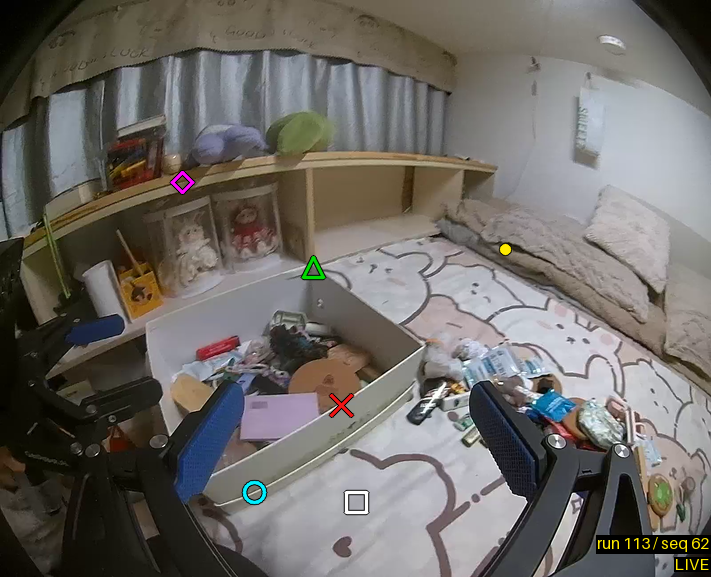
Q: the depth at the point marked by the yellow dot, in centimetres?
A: 80.5 centimeters.
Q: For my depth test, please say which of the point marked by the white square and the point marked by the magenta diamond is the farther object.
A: The point marked by the magenta diamond.
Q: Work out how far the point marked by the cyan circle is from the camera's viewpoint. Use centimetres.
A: 22.7 centimeters.
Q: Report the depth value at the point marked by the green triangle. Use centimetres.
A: 47.8 centimeters.
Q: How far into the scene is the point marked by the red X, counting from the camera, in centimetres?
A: 25.5 centimeters.
